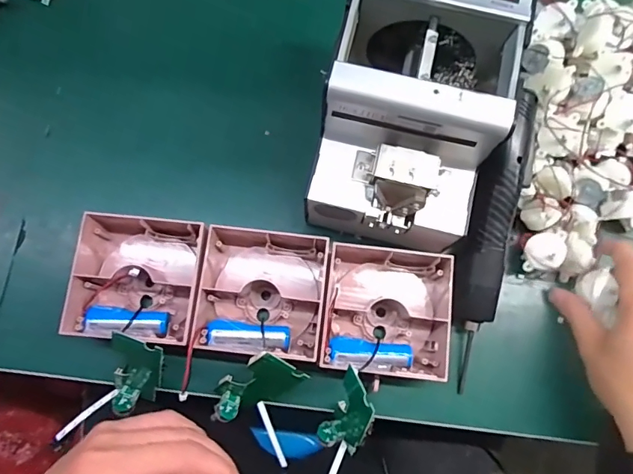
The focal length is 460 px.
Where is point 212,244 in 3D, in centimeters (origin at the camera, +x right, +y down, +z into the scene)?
(-8.7, 0.7, 38.8)

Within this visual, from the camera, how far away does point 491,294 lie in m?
0.388

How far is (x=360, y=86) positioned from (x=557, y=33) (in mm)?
245

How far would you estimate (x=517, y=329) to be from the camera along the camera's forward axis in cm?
41.4

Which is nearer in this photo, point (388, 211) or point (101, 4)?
point (388, 211)

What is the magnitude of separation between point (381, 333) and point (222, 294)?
141 millimetres

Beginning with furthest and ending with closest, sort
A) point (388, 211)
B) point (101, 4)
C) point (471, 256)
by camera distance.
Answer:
point (101, 4)
point (471, 256)
point (388, 211)

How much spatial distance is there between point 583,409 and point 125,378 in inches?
15.34

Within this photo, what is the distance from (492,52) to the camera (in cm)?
34.4

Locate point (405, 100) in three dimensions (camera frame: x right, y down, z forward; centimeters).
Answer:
(5.9, -9.1, 30.6)

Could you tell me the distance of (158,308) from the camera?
0.395m

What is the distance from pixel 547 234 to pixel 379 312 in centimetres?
16.0

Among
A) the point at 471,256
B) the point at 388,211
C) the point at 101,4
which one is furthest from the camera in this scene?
the point at 101,4

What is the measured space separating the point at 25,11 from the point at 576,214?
0.565 m

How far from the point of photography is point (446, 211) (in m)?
0.352

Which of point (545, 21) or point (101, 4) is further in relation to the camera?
point (101, 4)

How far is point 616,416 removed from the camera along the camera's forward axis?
33.8cm

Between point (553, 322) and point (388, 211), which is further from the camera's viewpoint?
point (553, 322)

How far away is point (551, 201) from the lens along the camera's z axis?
0.410 metres

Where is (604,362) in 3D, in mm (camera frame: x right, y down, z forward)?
(221, 96, 354)

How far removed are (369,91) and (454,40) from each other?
0.096 metres

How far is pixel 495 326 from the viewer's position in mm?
412

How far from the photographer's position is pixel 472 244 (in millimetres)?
393
